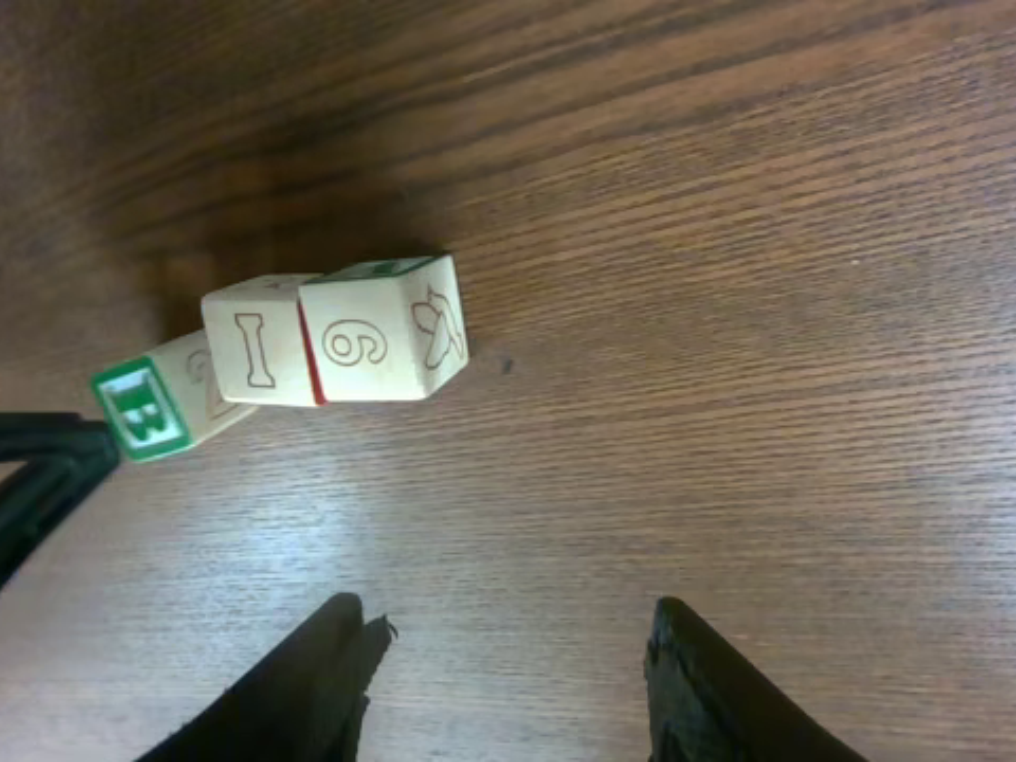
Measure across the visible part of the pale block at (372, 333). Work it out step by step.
Real size ≈ 3.9 cm
Endpoints: (312, 343), (463, 320)
Size in the image = √((463 − 312)² + (343 − 320)²) = 153 px
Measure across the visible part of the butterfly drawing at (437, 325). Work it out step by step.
Real size ≈ 1.8 cm
Endpoints: (428, 286), (445, 356)
Size in the image = √((445 − 428)² + (356 − 286)²) = 72 px
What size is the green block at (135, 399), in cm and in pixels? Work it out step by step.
Real size ≈ 2.7 cm
Endpoints: (119, 366), (163, 455)
Size in the image = √((163 − 119)² + (455 − 366)²) = 99 px
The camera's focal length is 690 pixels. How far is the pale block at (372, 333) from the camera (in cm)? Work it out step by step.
Distance = focal length × real size / size in the image = 690 × 3.9 / 153 = 17.6 cm
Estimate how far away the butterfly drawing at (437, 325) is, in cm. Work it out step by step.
Distance = focal length × real size / size in the image = 690 × 1.8 / 72 = 17.2 cm
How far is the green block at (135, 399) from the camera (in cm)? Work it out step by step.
Distance = focal length × real size / size in the image = 690 × 2.7 / 99 = 18.8 cm
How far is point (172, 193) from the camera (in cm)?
20.6
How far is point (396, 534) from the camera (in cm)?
22.3
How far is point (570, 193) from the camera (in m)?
0.166
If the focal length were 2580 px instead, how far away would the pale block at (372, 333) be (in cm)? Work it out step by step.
Distance = focal length × real size / size in the image = 2580 × 3.9 / 153 = 65.8 cm
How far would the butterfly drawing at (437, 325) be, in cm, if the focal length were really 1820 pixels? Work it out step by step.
Distance = focal length × real size / size in the image = 1820 × 1.8 / 72 = 45.5 cm
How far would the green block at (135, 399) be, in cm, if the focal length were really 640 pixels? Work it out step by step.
Distance = focal length × real size / size in the image = 640 × 2.7 / 99 = 17.5 cm
